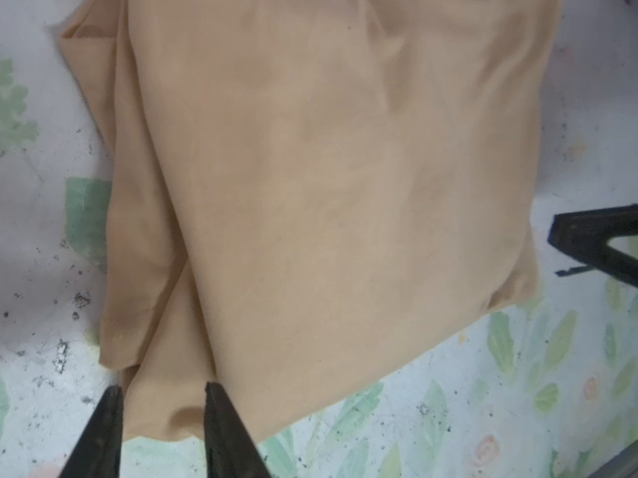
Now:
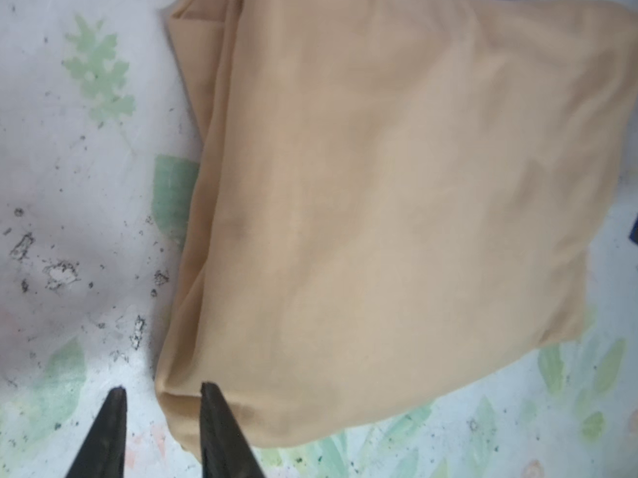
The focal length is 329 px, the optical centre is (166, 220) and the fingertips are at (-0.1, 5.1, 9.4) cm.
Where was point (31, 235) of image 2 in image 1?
out of view
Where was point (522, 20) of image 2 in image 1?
out of view
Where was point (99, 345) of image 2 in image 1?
[20, 372]
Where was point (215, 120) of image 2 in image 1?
[119, 137]
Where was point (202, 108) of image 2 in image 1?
[107, 126]
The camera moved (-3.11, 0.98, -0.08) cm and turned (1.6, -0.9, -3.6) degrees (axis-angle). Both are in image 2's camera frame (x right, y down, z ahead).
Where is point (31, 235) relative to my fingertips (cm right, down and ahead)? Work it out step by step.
Match in image 1: out of view, so can't triangulate
Estimated depth: about 11.4 cm
Right of the camera = (x - centre x) * depth / focal length = (31 - 166) * 11.4 / 329 = -4.7 cm
Down from the camera = (y - centre y) * depth / focal length = (235 - 220) * 11.4 / 329 = 0.5 cm
Offset = (right, down, depth) - fingertips = (-4.7, 0.5, 11.4) - (-0.1, 5.1, 9.4) = (-4.6, -4.6, 2.0) cm
Between the fingers? no
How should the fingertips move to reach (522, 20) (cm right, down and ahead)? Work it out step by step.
Match in image 1: out of view, so can't triangulate
Estimated depth: about 13.9 cm
Right of the camera: about 15.1 cm
Down from the camera: about -7.9 cm
Offset = (right, down, depth) - fingertips = (15.1, -7.9, 13.9) - (-0.1, 5.1, 9.4) = (15.2, -13.0, 4.5) cm
Between the fingers? no
